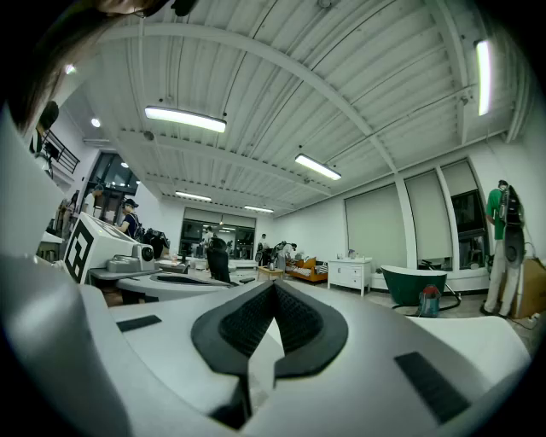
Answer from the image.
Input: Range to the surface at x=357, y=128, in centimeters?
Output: 164.8 cm.
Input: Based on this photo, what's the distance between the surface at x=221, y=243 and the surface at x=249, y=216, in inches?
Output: 182.5 in.
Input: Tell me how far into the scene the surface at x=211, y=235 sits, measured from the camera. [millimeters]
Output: 4880 mm.
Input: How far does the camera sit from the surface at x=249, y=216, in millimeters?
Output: 6109 mm.
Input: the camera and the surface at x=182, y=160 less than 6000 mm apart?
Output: Yes.
